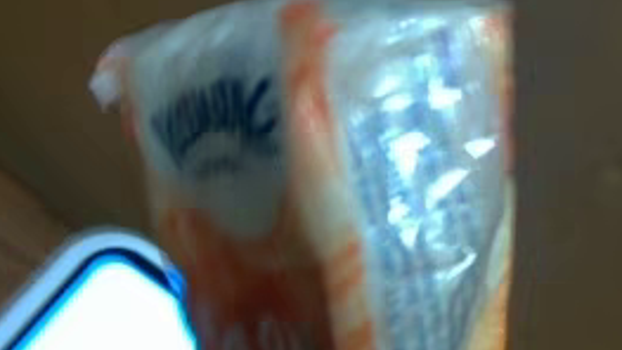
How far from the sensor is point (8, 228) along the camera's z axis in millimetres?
389

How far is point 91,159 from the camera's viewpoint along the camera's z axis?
1.330 ft

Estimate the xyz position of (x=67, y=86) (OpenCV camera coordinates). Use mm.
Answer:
(-117, -43, 394)

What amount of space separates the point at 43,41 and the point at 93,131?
0.048 metres

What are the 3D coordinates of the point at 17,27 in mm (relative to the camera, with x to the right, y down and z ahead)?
(-140, -72, 394)

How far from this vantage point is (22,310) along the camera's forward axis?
0.919ft

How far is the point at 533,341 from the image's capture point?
320 mm

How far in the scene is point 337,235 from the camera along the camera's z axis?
81mm

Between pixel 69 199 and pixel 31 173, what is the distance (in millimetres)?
23

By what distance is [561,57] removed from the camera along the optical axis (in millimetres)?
265

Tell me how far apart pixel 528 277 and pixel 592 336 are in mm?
36

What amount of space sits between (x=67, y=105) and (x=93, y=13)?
0.056 meters

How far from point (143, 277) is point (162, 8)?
120mm

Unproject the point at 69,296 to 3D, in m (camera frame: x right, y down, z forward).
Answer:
(-0.084, 0.043, 0.287)

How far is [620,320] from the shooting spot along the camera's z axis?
0.296m

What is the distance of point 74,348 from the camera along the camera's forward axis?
0.280 meters

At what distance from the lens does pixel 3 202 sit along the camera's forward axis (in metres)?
0.398
